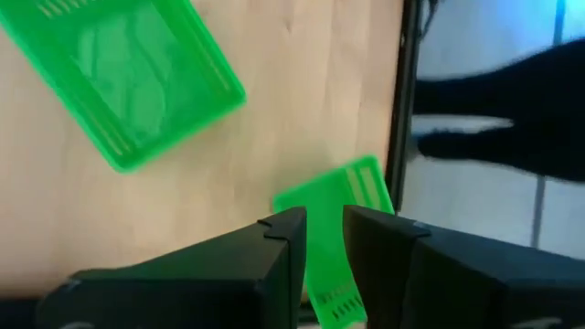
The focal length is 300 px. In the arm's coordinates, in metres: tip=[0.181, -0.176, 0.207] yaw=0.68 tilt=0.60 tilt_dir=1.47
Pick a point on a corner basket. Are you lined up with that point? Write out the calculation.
Corner basket: at (352, 197)
Going straight down, the gripper lands at: (322, 219)
Error right in the picture ≈ 0.142 m
Error up in the picture ≈ -0.001 m
Picture right, in the arm's axes = (cos(yaw), sin(yaw)) = (cos(0.68), sin(0.68)) = (0.778, 0.629)
Picture up, in the arm's axes = (-sin(yaw), cos(yaw)) = (-0.629, 0.778)
Move = error right * picture right + error up * picture up = 0.142 * (0.778, 0.629) + (-0.001) * (-0.629, 0.778) = (0.111, 0.089) m
Goal = tip + move = (0.181, -0.176) + (0.111, 0.089) = (0.292, -0.087) m
Distance to move = sqrt(0.111^2 + 0.089^2) = 0.142 m
Lined up (within 0.02 m)? 0.142 >= 0.02, so no
